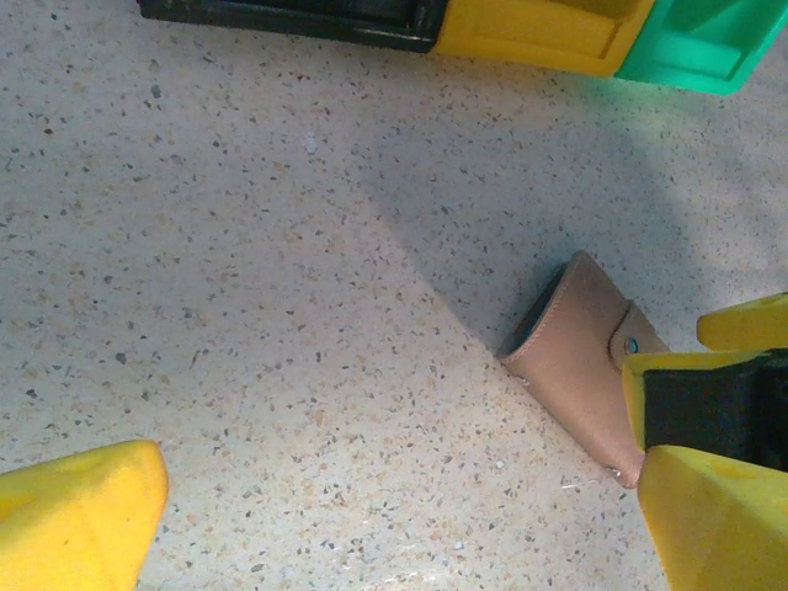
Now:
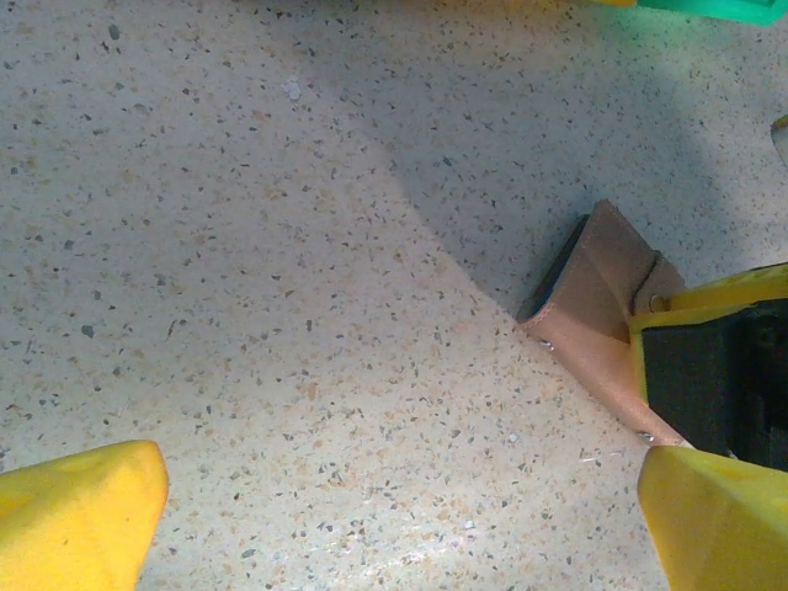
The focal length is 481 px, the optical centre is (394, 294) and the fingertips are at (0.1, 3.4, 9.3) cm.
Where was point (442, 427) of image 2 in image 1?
[435, 453]
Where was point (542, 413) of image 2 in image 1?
[526, 441]
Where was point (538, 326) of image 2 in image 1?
[519, 361]
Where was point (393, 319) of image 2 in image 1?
[393, 352]
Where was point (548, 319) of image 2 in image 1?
[529, 354]
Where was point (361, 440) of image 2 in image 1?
[362, 463]
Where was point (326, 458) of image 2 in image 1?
[331, 480]
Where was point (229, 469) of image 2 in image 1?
[242, 488]
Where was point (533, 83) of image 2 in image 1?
[522, 141]
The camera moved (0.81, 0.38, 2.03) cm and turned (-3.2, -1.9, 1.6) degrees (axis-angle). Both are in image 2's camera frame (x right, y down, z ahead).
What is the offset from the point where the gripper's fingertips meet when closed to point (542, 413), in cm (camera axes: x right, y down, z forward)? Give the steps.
Match in image 1: (526, 441)
Lens distortion: small
With the camera's turn undone = (526, 441) rotated by (3.2, 1.9, -1.6) degrees = (545, 409)
Disparity in y = 409 - 413 = -4 px, too small to triangulate
Estimated depth ~ 22.2 cm
Right of the camera = (x - centre x) * depth / focal length = (542 - 394) * 22.2 / 481 = 6.8 cm
Down from the camera = (y - centre y) * depth / focal length = (413 - 294) * 22.2 / 481 = 5.5 cm
Offset = (right, down, depth) - fingertips = (6.8, 5.5, 22.2) - (0.1, 3.4, 9.3) = (6.7, 2.1, 12.9) cm
Between the fingers? no
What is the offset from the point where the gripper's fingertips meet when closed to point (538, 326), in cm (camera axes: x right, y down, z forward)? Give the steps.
Match in image 1: (519, 361)
Lens distortion: small
With the camera's turn undone = (519, 361) rotated by (3.2, 1.9, -1.6) degrees = (537, 331)
Disparity in y = 331 - 326 = 5 px, too small to triangulate
Estimated depth ~ 20.8 cm
Right of the camera = (x - centre x) * depth / focal length = (538 - 394) * 20.8 / 481 = 6.2 cm
Down from the camera = (y - centre y) * depth / focal length = (326 - 294) * 20.8 / 481 = 1.4 cm
Offset = (right, down, depth) - fingertips = (6.2, 1.4, 20.8) - (0.1, 3.4, 9.3) = (6.1, -2.0, 11.5) cm
Between the fingers? no
